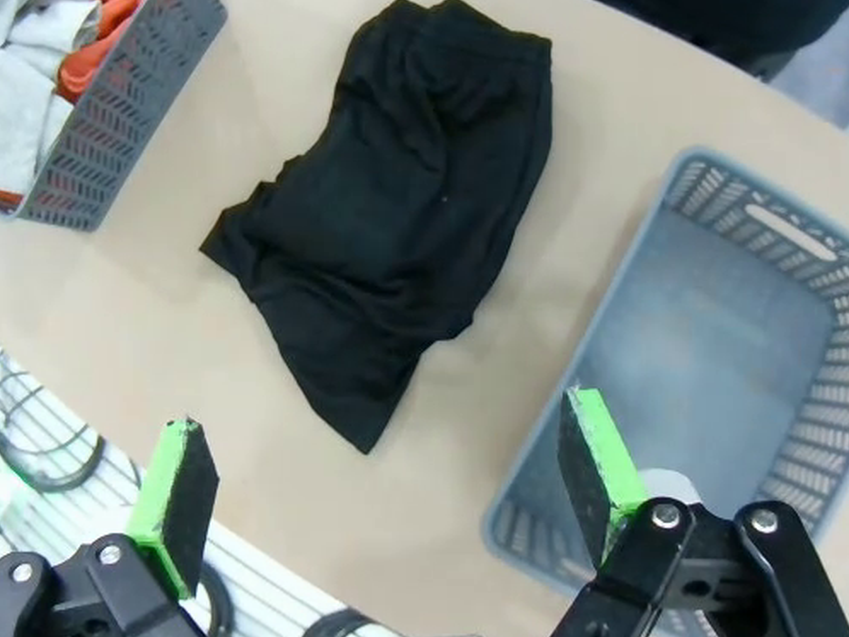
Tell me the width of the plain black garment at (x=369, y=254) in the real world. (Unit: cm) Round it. Best guess: 19 centimeters.
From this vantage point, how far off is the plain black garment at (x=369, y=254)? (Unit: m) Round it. The depth is 0.49 meters.
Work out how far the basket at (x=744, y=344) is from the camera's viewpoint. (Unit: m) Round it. It's 0.47 meters away.
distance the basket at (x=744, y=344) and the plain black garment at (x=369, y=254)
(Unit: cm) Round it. ~32 centimeters
